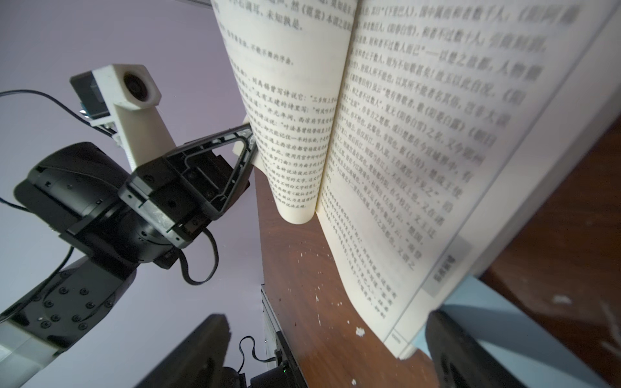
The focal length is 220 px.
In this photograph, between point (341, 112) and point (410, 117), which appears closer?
point (410, 117)

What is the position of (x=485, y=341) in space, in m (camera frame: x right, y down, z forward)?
(0.063, 0.051, 0.081)

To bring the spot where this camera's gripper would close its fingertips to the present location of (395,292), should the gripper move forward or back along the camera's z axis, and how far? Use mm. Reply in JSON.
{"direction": "forward", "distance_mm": 25}

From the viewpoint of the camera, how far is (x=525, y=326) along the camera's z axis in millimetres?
71

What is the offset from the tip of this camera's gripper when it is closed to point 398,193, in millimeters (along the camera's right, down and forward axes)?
(41, -52, 14)

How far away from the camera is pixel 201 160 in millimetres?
203

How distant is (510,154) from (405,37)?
6.0cm

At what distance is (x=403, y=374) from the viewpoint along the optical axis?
0.410 ft

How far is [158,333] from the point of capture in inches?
21.43

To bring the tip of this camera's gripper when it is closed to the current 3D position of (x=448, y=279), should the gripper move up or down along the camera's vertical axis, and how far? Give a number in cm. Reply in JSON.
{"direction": "up", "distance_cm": 1.8}

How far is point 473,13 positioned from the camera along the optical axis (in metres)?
0.07

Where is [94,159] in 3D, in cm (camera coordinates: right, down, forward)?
(-23.2, -3.5, 22.7)

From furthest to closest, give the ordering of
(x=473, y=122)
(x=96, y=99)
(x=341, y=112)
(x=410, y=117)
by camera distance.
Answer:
1. (x=96, y=99)
2. (x=341, y=112)
3. (x=410, y=117)
4. (x=473, y=122)

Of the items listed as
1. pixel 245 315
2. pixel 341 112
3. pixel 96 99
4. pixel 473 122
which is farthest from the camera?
pixel 245 315

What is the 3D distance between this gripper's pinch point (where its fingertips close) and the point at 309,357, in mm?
232

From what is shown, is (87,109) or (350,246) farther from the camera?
(87,109)

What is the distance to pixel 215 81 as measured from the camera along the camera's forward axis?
56.4cm

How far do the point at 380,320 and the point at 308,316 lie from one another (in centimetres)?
15.8

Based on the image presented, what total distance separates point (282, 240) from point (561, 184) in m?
0.33

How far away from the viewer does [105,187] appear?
0.23m

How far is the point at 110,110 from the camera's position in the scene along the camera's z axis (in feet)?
0.60

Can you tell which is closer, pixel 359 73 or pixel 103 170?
pixel 359 73

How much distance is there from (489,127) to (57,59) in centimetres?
72.7

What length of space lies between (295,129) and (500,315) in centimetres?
12.7

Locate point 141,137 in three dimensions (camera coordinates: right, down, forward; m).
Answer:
(-0.156, -0.048, 0.194)

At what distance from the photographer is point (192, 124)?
1.793 feet

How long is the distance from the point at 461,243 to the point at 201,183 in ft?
0.68
